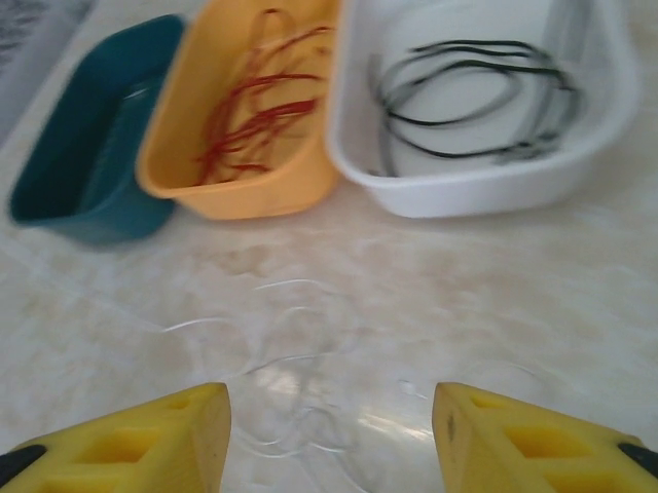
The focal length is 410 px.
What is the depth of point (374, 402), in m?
0.241
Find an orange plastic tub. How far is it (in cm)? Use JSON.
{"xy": [247, 190], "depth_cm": 27.3}
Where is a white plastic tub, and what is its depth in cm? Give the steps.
Location: (483, 190)
Edge pixels: (329, 109), (636, 109)
Size in pixels = 636 - 329 = 307 px
Real size: about 16.5 cm
Distance = focal length * real size / size in pixels = 410 * 16.5 / 307 = 22.0 cm
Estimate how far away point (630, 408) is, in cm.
19.4
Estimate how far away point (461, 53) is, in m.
0.325
